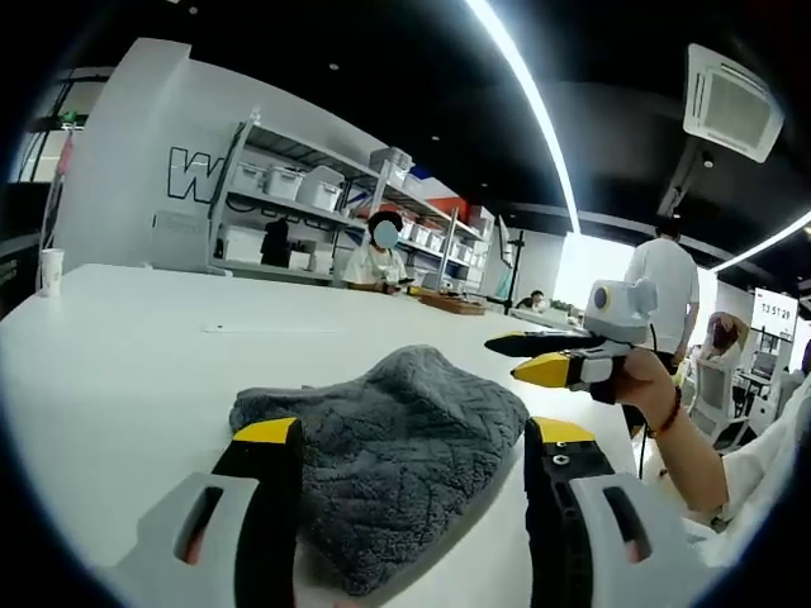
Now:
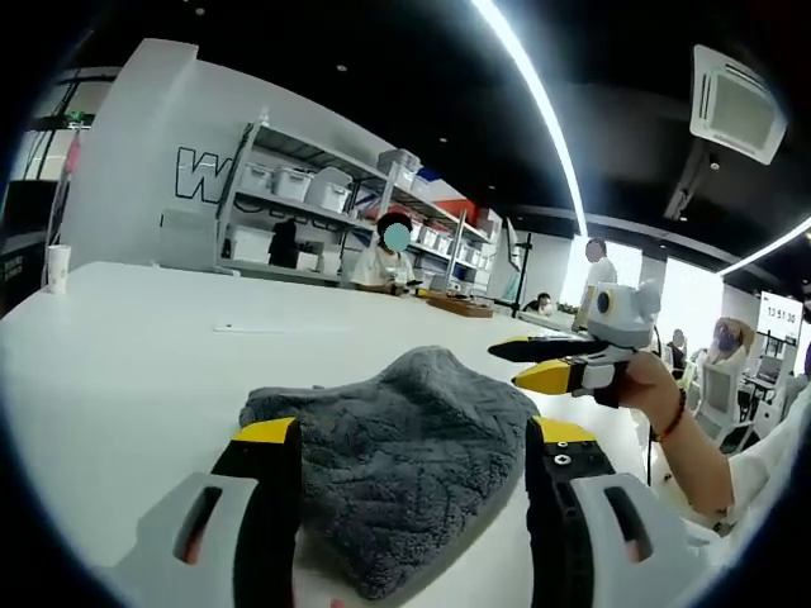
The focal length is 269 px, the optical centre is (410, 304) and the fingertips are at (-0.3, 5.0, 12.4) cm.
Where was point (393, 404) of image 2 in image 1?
[378, 404]
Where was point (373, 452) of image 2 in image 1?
[358, 451]
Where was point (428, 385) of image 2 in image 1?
[414, 385]
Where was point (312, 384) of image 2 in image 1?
[301, 384]
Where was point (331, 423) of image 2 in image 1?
[317, 423]
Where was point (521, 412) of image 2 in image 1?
[508, 411]
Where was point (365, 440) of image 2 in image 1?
[350, 439]
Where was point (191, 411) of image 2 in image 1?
[183, 412]
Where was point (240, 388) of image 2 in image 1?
[228, 389]
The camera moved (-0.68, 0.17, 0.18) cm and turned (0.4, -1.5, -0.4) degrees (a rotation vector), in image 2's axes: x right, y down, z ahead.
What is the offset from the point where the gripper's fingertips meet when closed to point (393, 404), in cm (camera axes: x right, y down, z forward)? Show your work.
Match in image 1: (378, 404)
Lens distortion: small
With the camera's turn undone = (378, 404) rotated by (-0.4, 1.5, 0.4) degrees = (384, 406)
Disparity in x = 384 - 393 = -9 px, too small to triangulate
Estimated depth ≈ 19.6 cm
Right of the camera ≈ -1.3 cm
Down from the camera ≈ 7.7 cm
Offset = (right, down, depth) - fingertips = (-1.3, 7.7, 19.6) - (-0.3, 5.0, 12.4) = (-1.0, 2.7, 7.2) cm
Would closing now pinch that exact spot? no
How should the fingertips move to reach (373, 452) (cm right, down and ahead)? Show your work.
Match in image 1: (358, 451)
Lens distortion: too large to triangulate
Estimated depth ≈ 14.5 cm
Right of the camera ≈ -2.2 cm
Down from the camera ≈ 9.1 cm
Offset = (right, down, depth) - fingertips = (-2.2, 9.1, 14.5) - (-0.3, 5.0, 12.4) = (-1.9, 4.1, 2.1) cm
Would closing now pinch that exact spot? no
